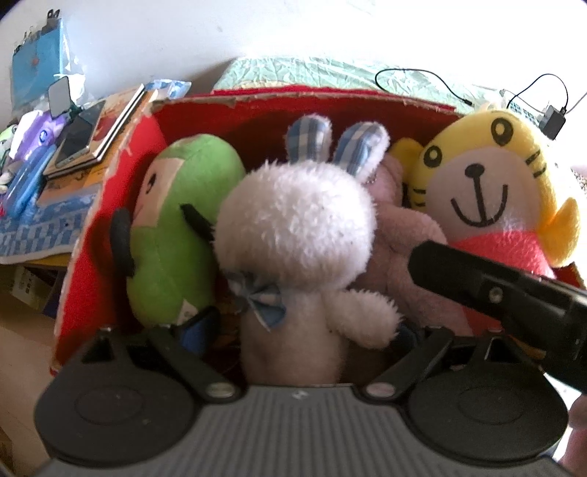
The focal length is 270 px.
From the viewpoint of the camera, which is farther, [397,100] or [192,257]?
[397,100]

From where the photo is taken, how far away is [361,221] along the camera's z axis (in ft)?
0.361

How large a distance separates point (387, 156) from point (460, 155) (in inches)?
1.94

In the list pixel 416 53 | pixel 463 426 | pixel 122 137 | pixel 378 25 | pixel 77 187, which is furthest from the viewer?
pixel 416 53

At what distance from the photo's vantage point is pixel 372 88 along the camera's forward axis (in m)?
0.413

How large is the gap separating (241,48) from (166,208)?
1.691 ft

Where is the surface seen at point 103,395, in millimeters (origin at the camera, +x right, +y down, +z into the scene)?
(-49, 37, 46)

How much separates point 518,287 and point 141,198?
7.08 inches

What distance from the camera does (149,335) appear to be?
8.2 centimetres

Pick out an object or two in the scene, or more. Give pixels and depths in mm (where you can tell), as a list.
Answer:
- green bedspread (312, 70): 439 mm
- yellow tiger (484, 184): 128 mm
- blue bag (33, 70)
- charger (554, 121)
- pink plush (400, 235): 136 mm
- green plush (172, 235): 126 mm

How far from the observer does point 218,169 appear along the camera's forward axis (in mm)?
146

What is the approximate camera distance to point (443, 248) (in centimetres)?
8.8

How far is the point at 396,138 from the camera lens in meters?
0.193

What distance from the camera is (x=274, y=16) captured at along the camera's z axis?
0.397 metres

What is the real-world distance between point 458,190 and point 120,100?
0.522 metres

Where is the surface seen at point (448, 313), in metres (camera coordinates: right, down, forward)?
(0.070, 0.033, 0.115)

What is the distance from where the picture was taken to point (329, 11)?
0.385 metres

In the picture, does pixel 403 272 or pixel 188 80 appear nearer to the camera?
pixel 403 272
